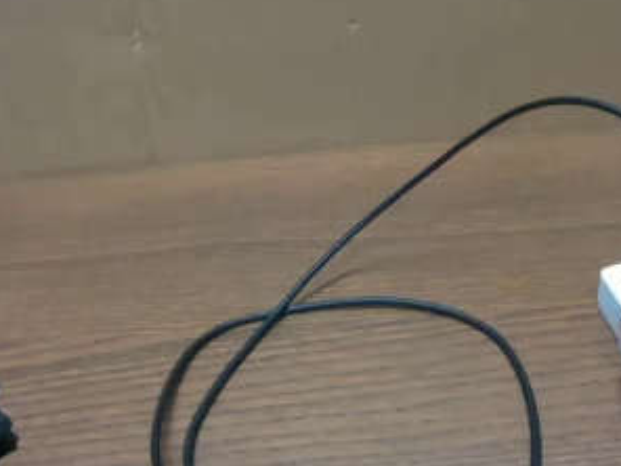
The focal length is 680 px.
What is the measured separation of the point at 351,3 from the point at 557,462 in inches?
15.90

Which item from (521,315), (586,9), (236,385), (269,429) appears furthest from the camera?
(586,9)

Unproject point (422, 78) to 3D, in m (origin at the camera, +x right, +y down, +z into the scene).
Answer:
(0.101, -0.139, 0.601)

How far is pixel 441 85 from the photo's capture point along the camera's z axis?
60.3 centimetres

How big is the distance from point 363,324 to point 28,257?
272 mm

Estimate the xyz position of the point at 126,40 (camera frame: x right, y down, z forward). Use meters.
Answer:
(-0.163, -0.170, 0.593)

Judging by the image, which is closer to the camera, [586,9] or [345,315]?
[345,315]

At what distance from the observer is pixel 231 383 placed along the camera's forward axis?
0.38m

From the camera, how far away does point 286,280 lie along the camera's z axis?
45.9 cm

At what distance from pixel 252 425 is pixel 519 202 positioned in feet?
0.90

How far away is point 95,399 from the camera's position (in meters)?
0.38

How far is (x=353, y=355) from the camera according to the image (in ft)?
1.27

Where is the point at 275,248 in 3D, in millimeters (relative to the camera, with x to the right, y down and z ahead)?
(-25, 11, 496)

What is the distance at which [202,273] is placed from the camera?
1.561ft

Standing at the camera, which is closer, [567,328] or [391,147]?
[567,328]

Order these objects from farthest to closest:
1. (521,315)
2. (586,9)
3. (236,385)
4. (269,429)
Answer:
1. (586,9)
2. (521,315)
3. (236,385)
4. (269,429)

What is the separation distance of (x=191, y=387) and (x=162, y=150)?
1.047ft

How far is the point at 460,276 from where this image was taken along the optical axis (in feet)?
1.45

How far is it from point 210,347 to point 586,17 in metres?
0.42

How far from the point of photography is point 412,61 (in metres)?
0.59

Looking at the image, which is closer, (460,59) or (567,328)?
(567,328)

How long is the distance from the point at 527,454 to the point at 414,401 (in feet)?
0.20

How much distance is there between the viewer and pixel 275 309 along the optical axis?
424 millimetres
